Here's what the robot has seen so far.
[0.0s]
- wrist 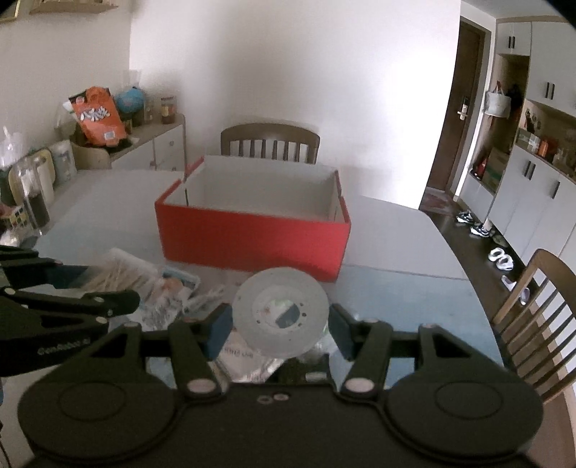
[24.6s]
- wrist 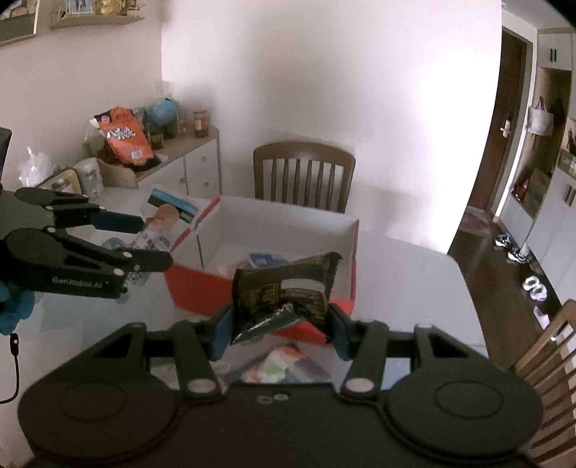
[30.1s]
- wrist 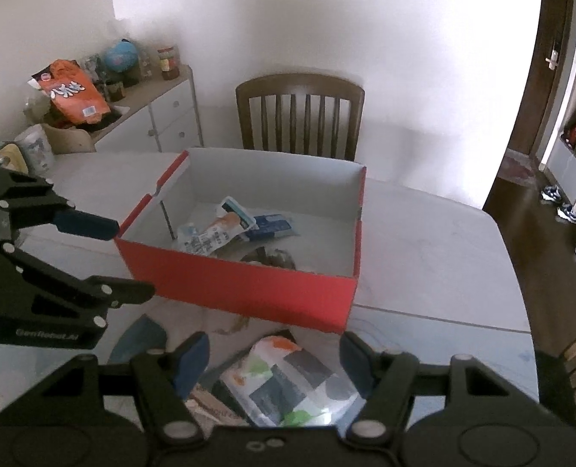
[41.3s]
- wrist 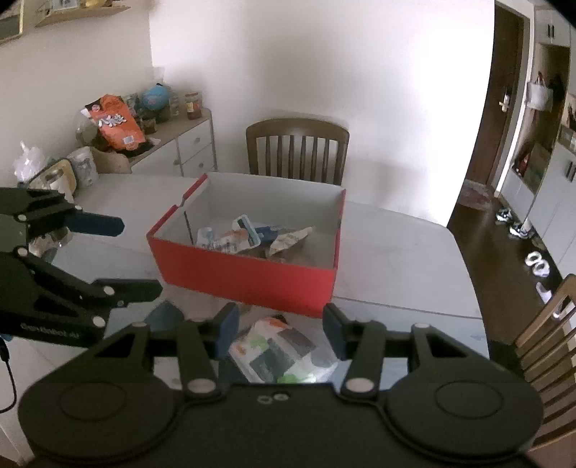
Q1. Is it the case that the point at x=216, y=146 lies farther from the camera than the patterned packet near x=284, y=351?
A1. yes

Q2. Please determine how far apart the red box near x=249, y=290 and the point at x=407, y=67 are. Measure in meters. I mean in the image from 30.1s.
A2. 1.007 m

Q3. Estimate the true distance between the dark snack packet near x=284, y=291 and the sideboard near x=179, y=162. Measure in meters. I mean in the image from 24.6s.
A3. 1.029 m

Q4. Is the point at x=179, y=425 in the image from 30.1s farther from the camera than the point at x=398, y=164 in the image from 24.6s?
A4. no

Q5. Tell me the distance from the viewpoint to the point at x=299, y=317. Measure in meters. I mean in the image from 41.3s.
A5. 0.389 m

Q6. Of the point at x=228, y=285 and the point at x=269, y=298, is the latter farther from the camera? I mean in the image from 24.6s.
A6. no

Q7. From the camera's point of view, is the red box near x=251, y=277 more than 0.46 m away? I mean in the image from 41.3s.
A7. no

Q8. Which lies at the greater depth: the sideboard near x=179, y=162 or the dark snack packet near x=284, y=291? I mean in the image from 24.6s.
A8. the sideboard

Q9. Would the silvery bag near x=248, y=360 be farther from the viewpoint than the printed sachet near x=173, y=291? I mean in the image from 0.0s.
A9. no

